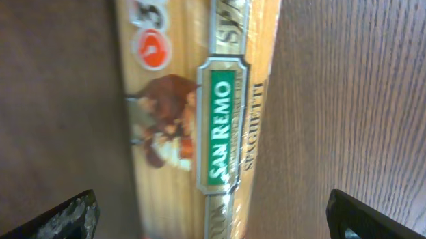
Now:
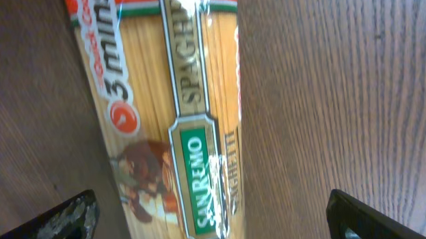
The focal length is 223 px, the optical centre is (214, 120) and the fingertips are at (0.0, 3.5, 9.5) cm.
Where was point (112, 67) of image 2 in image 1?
out of view
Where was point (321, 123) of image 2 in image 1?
[349, 91]
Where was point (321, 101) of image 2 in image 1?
[353, 67]
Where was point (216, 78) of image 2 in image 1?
[257, 20]
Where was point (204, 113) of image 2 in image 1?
[238, 55]
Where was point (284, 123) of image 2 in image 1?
[311, 86]
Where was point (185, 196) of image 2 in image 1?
[204, 142]
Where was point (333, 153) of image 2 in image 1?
[354, 124]
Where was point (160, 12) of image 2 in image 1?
out of view
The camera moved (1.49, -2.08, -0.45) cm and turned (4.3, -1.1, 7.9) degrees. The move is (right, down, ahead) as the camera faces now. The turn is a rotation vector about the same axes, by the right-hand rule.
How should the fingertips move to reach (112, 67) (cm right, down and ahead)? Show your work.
In image 1: out of view, so can't triangulate
Estimated depth ≈ 10.5 cm
Right of the camera = (x - centre x) · depth / focal length = (112 - 214) · 10.5 / 223 = -4.8 cm
Down from the camera = (y - centre y) · depth / focal length = (67 - 120) · 10.5 / 223 = -2.5 cm
From the fingertips = (right, down, depth) - fingertips = (-4.8, -2.5, 10.5) - (0.0, 3.5, 9.5) = (-4.8, -6.0, 1.0) cm
Is that point where the fingertips would close? no
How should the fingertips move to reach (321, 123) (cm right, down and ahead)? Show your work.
In image 1: (349, 91)
Lens distortion: small
Without the rotation = (349, 91) rotated by (-4.3, 1.1, -7.9) degrees = (349, 89)
Parallax in y = 89 - 123 = -34 px
Pixels from centre = 89 - 120 = -31 px
Depth = (focal length · move down - pixels from centre · move ahead) / parallax = (223 · (-2.08) - (-31) · (-0.45)) / (-34) = (-463.84 - 13.95) / (-34) = -477.79 / (-34) = 14.1 cm
Right of the camera = (x - centre x) · depth / focal length = (321 - 214) · 14.1 / 223 = 6.8 cm
Down from the camera = (y - centre y) · depth / focal length = (123 - 120) · 14.1 / 223 = 0.2 cm
From the fingertips = (right, down, depth) - fingertips = (6.8, 0.2, 14.1) - (0.0, 3.5, 9.5) = (6.8, -3.3, 4.6) cm
Is that point where the fingertips would close? no
